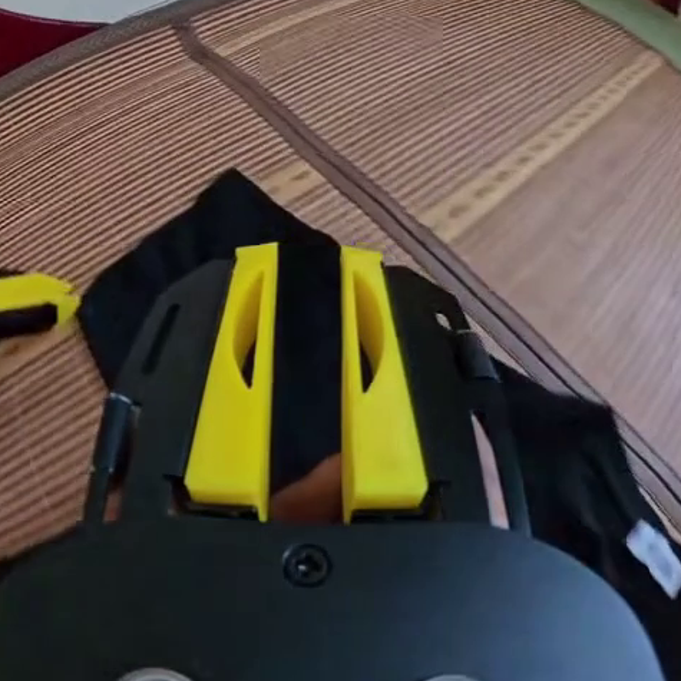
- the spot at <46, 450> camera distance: 13.0 inches
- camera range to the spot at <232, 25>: 23.1 inches
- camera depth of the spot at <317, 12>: 23.7 inches
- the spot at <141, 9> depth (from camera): 19.7 inches
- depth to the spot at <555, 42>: 22.7 inches
